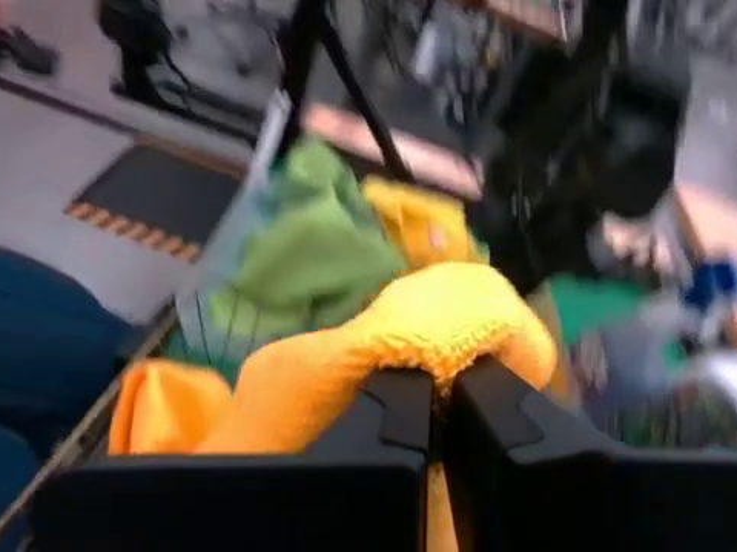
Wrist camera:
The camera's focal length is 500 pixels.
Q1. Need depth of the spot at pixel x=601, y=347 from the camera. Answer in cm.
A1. 56.7

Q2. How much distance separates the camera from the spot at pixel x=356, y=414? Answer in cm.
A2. 6.8

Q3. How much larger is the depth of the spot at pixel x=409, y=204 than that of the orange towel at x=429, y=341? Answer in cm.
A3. 62.9

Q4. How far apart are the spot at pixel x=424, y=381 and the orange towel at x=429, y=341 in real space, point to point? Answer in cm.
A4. 1.1

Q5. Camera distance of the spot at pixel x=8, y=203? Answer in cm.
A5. 168.8

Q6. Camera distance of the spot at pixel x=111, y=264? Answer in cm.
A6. 164.6

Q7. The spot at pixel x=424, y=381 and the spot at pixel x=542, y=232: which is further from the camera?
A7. spot at pixel x=542, y=232

